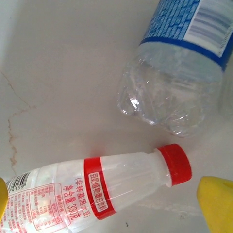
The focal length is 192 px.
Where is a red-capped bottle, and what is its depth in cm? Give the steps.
Pixel: (102, 187)
Edges: (87, 159), (97, 220)
Span in pixels = sqrt((97 - 87)**2 + (220 - 159)**2) = 62 px
Real span ~ 4.3 cm
Depth = focal length * real span / span in pixels = 192 * 4.3 / 62 = 13.3 cm
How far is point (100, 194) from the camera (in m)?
0.13
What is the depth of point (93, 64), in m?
0.17
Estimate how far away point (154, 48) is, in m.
0.11
